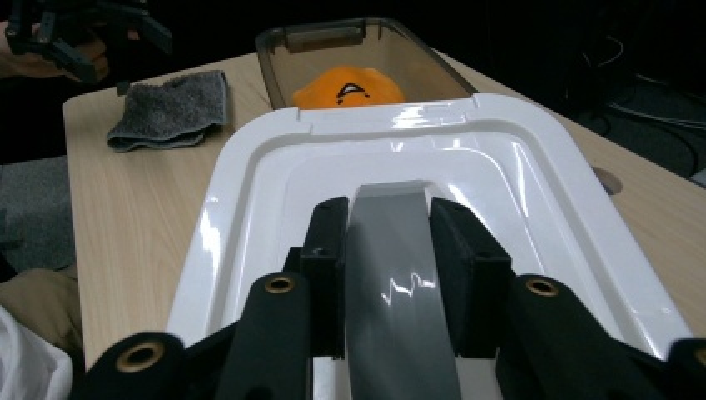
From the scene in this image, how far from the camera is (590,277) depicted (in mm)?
121

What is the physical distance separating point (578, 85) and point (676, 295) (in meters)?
1.69

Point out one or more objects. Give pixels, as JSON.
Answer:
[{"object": "grey handle strip", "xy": [398, 275]}]

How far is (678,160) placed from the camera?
4.957 ft

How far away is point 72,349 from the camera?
0.38 metres

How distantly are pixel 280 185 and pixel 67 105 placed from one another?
0.56m

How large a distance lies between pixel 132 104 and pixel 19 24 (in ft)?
0.56

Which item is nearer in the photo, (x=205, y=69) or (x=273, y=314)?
(x=273, y=314)

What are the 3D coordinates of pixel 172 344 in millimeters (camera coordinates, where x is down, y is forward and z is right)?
(24, 59, -30)

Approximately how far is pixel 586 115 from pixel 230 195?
2.03 metres

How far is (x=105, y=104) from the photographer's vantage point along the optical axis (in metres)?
0.54

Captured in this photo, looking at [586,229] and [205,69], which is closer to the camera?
[586,229]

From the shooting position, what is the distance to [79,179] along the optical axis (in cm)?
42.0

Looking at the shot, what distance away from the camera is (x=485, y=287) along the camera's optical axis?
0.07 metres

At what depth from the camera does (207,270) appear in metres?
0.12

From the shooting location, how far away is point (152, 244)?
35.1 centimetres

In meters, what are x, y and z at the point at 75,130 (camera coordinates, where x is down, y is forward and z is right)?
(-0.097, 0.491, -0.379)

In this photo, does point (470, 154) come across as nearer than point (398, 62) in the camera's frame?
Yes
